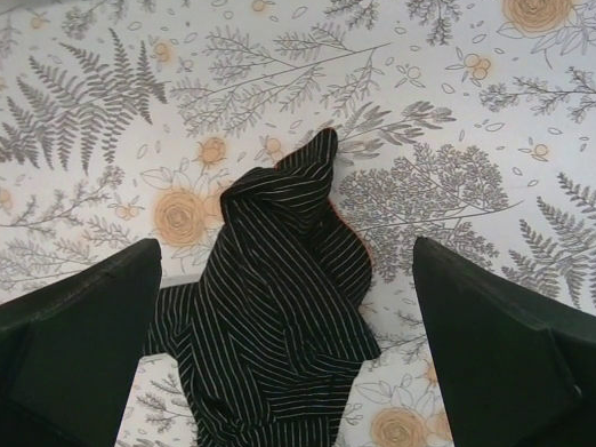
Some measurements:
the striped cloth near (268,338) sideways correction: left: 0.012m
TCP to the striped cloth near (268,338) along tool axis: 0.029m
